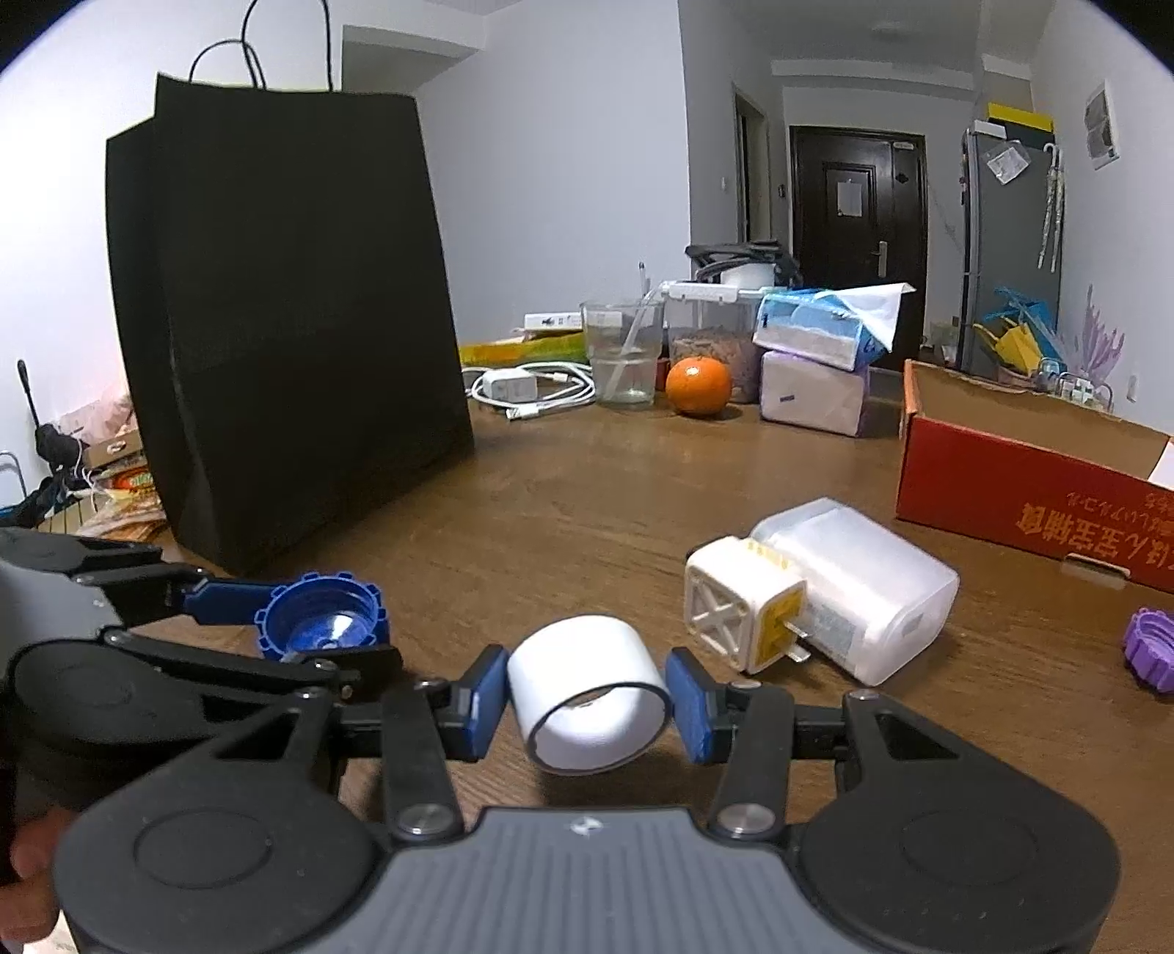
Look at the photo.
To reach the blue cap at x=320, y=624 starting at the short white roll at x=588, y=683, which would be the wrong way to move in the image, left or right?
right
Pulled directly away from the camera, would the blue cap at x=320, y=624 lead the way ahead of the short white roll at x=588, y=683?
yes
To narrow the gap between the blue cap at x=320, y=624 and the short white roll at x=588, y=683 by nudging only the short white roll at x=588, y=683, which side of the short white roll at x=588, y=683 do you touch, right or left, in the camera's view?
right
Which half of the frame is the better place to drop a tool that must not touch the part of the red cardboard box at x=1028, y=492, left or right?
left
